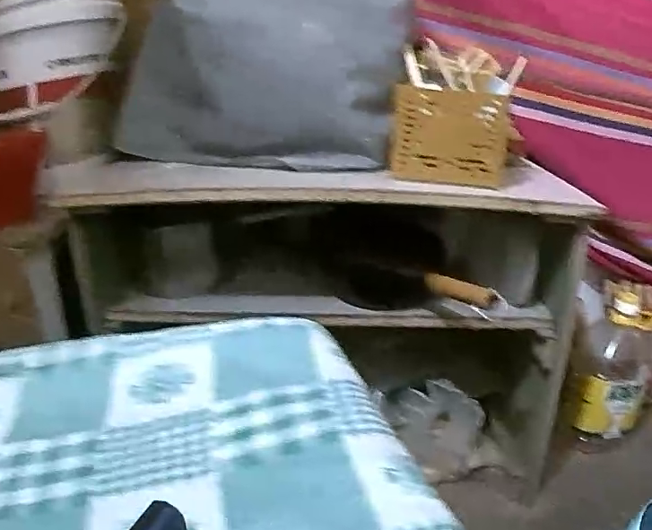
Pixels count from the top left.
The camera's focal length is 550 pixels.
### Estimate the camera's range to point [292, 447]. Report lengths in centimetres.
Roughly 32.7cm.

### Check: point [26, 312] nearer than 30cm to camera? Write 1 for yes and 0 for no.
0

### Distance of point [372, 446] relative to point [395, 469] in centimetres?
Roughly 2.4cm.

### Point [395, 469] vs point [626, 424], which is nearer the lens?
Point [395, 469].

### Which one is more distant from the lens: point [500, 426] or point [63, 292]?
Point [500, 426].

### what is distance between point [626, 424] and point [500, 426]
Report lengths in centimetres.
Roughly 29.6cm.

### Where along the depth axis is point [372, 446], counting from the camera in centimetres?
Roughly 32.5cm.

